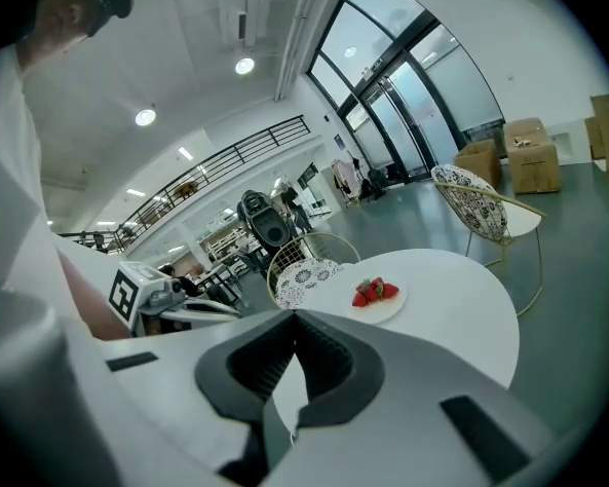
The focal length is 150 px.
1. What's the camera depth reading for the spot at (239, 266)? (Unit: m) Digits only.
4.14
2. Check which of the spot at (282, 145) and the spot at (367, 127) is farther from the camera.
spot at (282, 145)
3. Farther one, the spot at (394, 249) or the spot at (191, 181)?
spot at (191, 181)
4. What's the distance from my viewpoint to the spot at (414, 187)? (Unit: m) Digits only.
3.01
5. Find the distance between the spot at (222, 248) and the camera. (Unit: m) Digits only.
4.30
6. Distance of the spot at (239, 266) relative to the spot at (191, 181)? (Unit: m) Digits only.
3.03
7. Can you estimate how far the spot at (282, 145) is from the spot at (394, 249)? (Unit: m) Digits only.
4.35
